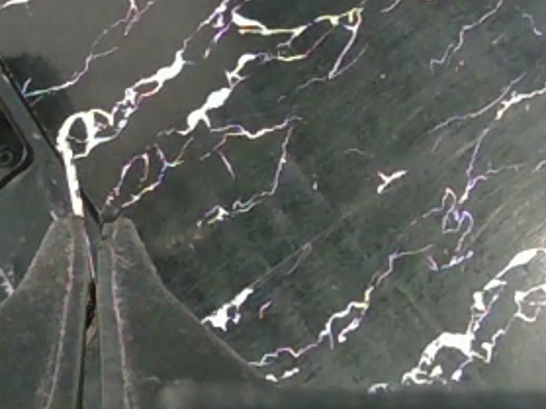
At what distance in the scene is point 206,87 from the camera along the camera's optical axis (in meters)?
0.468

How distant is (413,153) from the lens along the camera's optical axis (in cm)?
43.5

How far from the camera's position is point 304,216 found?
44.0 cm

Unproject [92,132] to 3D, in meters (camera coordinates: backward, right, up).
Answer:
(-0.477, -0.104, 0.041)

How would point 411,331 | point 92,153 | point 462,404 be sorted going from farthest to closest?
point 92,153 → point 411,331 → point 462,404

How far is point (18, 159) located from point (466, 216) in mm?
244

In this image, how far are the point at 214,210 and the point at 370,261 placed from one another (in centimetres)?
8.3

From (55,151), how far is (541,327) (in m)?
0.266

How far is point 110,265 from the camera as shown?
11.8 cm

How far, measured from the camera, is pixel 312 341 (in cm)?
42.6

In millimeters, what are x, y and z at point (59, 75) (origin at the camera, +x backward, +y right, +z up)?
(-491, -127, 77)

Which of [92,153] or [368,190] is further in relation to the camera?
[92,153]

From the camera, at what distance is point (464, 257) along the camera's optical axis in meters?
0.419

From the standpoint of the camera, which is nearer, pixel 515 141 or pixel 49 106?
pixel 515 141

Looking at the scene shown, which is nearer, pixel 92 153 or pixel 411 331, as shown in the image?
pixel 411 331

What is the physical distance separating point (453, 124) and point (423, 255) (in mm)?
66

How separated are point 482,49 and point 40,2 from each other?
0.258 metres

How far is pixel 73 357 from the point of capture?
0.285 ft

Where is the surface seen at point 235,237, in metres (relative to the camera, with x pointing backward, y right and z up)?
(-0.445, -0.021, -0.017)

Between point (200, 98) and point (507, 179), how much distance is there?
16.0 cm

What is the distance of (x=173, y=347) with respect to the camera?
0.297ft

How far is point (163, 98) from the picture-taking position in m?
0.471

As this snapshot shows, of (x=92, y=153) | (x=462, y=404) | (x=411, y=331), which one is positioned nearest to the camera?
(x=462, y=404)
